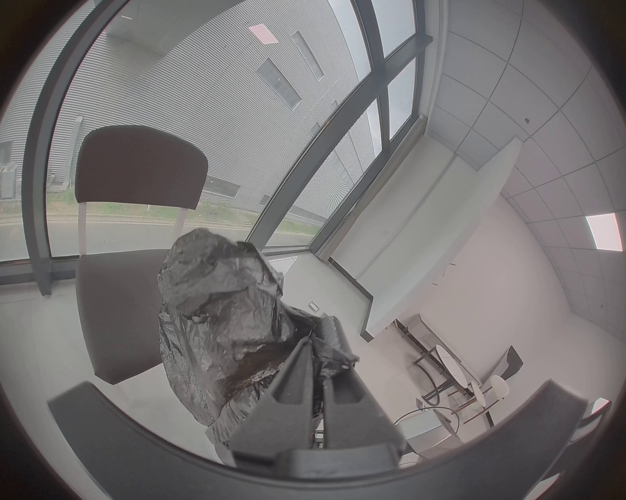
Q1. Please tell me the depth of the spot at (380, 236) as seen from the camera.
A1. Around 270cm

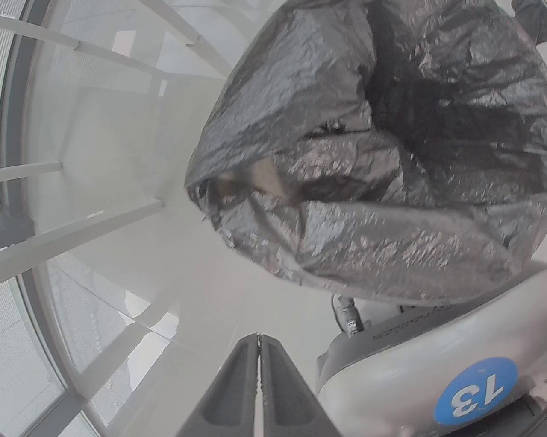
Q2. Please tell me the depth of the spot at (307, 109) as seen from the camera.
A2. Around 9cm

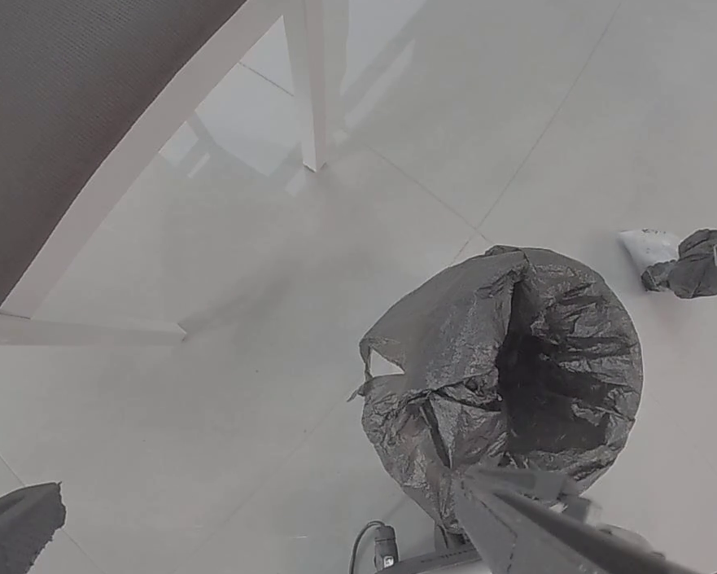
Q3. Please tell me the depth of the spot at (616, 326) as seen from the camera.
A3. Around 38cm

